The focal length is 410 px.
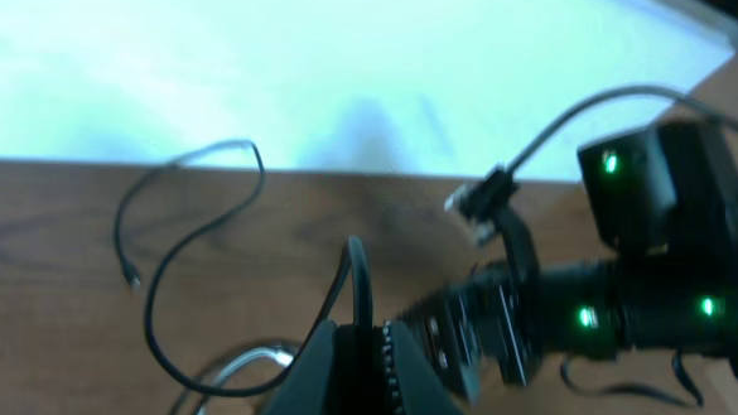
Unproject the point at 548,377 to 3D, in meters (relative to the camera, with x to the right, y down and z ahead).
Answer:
(0.249, 0.236, 0.572)

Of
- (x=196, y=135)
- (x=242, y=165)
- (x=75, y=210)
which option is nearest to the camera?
(x=75, y=210)

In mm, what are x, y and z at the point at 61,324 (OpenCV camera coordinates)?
(-276, 105, 363)

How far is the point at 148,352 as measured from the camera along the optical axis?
38.1 cm

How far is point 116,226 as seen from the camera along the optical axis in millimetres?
433

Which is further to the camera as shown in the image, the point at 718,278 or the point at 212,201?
the point at 212,201

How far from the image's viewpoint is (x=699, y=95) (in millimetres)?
726

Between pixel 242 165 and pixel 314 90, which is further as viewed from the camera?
pixel 242 165

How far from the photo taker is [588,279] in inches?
9.67

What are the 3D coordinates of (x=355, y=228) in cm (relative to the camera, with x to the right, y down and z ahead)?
(-2.0, 3.0, 57.7)

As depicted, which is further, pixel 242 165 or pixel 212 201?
pixel 242 165

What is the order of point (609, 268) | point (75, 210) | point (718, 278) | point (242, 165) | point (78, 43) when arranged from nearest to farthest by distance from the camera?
point (718, 278) < point (609, 268) < point (78, 43) < point (75, 210) < point (242, 165)

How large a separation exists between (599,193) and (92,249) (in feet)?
1.479

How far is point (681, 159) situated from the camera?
214 mm

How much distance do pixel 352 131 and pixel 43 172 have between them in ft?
1.168

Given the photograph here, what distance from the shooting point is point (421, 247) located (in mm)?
611

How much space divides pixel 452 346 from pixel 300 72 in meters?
0.329

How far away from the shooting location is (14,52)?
1.111ft

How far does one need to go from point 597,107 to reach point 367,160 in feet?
1.353

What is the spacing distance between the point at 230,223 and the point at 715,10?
79.5 cm

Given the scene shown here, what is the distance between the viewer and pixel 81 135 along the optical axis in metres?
0.428

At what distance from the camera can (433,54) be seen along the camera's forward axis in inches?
18.95

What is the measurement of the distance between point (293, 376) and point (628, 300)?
0.744ft
